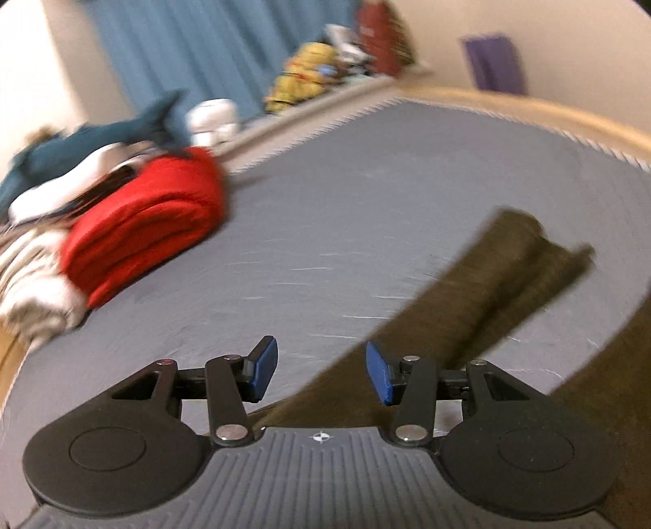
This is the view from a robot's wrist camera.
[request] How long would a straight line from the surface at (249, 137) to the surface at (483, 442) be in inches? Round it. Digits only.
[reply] 53
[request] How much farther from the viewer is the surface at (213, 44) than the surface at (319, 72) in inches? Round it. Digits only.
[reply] 8
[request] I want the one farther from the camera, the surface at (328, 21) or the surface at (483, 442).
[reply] surface at (328, 21)
